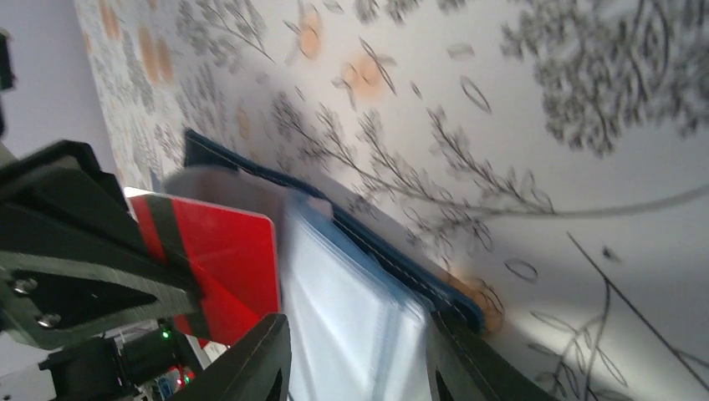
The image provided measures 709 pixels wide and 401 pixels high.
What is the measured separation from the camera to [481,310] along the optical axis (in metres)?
0.09

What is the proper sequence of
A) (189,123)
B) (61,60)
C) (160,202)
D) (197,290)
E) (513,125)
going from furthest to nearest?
(61,60), (189,123), (197,290), (160,202), (513,125)

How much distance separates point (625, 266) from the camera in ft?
0.20

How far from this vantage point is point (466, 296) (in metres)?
0.09

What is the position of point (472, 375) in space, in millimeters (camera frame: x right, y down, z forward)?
(21, 31, 65)

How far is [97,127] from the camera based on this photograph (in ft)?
1.93

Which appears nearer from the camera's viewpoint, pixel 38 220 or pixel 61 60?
pixel 38 220

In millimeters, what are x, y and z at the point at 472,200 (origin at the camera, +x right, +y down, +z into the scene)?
(27, -1, 83)

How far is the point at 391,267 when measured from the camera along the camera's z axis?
109 mm

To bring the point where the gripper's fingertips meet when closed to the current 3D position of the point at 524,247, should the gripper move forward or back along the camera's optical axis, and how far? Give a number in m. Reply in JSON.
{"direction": "back", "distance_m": 0.020}

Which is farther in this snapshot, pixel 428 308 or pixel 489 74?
pixel 428 308

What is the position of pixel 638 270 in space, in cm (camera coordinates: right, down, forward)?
(4.8, 1.1, 6.1)

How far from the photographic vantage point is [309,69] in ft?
0.39

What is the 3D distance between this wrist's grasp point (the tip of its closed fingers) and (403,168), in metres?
0.04

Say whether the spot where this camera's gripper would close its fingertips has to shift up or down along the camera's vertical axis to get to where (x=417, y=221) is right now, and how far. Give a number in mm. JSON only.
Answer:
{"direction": "up", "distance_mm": 29}

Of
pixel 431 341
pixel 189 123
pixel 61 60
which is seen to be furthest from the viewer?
pixel 61 60

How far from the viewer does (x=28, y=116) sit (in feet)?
1.73

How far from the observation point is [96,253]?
5.29 inches

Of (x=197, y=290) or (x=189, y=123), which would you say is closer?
(x=197, y=290)

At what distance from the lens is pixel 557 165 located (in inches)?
2.62

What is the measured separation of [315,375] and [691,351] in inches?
4.75

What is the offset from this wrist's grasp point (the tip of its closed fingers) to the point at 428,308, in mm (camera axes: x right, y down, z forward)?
(18, -5, 3)

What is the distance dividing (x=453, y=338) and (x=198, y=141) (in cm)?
18.3

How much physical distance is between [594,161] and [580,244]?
0.02 metres

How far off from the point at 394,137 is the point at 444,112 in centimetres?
1.8

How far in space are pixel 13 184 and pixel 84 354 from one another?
0.39 meters

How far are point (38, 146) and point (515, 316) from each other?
0.72 meters
